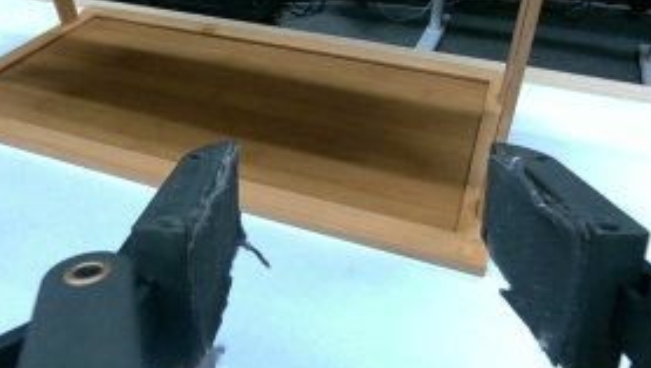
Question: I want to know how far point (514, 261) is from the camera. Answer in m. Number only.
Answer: 0.089

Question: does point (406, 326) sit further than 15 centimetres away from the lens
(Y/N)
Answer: Y

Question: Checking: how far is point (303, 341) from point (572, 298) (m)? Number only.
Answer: 0.207

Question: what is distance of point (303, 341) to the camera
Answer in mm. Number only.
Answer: 266

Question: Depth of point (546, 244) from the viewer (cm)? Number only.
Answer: 7.8

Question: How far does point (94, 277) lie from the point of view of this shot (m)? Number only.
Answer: 0.066

